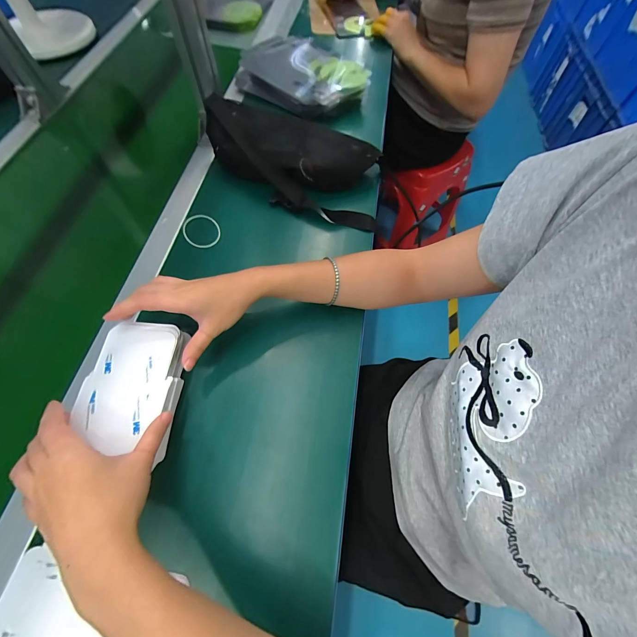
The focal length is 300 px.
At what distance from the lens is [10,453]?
65.0 cm

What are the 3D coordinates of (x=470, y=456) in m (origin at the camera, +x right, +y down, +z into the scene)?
(0.126, 0.114, 0.249)

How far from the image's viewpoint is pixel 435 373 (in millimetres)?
465

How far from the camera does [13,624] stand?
266mm

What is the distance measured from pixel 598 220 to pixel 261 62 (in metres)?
0.657

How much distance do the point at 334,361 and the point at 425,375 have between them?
6.60 inches

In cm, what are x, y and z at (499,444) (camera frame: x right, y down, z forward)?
(13.8, 9.6, 22.8)

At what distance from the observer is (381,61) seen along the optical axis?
2.310 feet

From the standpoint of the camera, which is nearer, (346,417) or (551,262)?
(551,262)

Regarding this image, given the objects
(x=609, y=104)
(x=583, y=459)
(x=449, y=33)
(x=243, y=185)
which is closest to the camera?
(x=583, y=459)

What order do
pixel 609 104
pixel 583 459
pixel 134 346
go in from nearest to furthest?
1. pixel 583 459
2. pixel 134 346
3. pixel 609 104

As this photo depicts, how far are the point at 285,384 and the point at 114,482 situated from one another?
188 millimetres

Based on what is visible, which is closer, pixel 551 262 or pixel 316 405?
pixel 551 262

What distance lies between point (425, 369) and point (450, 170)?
0.754 m

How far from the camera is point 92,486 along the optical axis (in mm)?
229

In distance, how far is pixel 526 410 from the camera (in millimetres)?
217

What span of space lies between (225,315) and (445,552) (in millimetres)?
380

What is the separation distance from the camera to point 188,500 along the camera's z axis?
1.044 feet

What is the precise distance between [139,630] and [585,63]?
214.6 cm

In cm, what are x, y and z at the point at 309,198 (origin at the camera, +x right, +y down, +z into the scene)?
(-1.4, -19.5, 48.6)

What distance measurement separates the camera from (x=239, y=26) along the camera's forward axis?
70.3 cm

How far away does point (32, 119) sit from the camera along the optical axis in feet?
1.727

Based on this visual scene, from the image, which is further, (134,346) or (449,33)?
(449,33)
